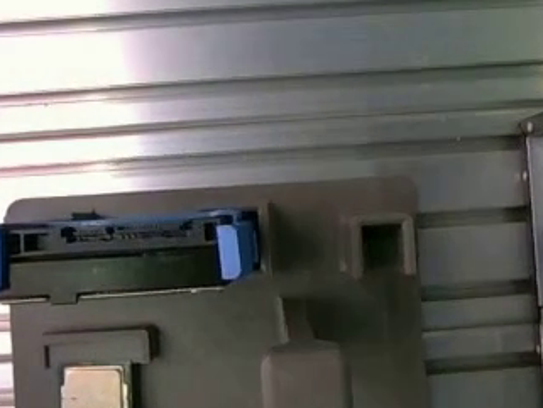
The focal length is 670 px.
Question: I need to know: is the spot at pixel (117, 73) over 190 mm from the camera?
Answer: yes

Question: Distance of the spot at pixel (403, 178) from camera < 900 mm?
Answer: yes

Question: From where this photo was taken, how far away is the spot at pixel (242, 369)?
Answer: 354 mm

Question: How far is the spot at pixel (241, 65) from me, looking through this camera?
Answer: 363 mm

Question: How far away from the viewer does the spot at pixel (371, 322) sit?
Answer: 356 mm

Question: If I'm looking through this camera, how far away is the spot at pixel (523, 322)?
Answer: 363 mm

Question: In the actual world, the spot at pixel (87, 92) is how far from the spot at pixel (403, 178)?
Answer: 177 mm

